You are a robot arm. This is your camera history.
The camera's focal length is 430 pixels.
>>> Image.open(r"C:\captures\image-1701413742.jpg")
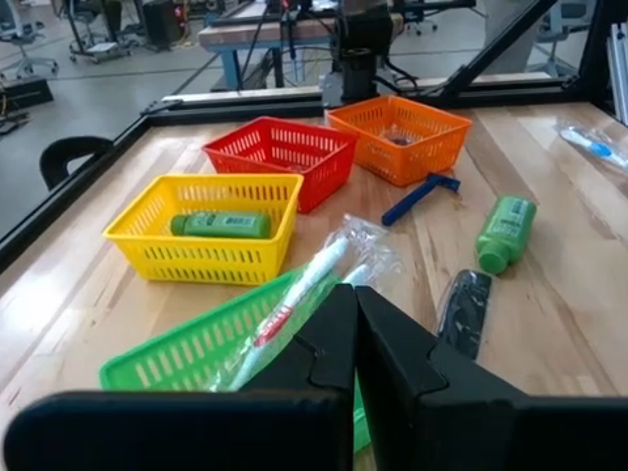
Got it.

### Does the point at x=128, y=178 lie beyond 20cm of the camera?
Yes

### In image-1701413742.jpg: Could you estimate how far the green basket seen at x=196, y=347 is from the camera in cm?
27cm

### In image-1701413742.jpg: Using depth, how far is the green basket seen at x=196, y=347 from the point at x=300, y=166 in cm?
32cm

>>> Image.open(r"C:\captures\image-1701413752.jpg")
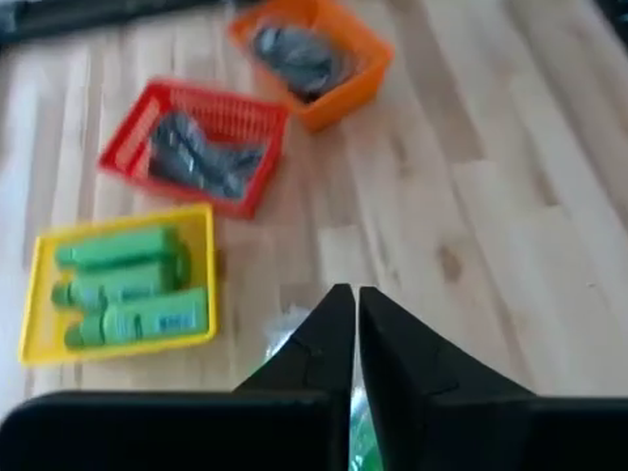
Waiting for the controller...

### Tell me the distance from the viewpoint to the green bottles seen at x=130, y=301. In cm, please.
33cm

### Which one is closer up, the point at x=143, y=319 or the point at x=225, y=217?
The point at x=143, y=319

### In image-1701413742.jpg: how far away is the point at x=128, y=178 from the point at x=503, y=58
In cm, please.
69cm

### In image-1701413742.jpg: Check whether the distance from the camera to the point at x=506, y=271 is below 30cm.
No

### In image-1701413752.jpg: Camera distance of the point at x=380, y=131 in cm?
44cm

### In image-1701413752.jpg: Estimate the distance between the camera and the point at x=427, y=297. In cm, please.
36cm

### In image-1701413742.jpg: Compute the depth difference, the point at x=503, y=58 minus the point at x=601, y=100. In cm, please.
13cm

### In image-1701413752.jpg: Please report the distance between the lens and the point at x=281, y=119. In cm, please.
39cm

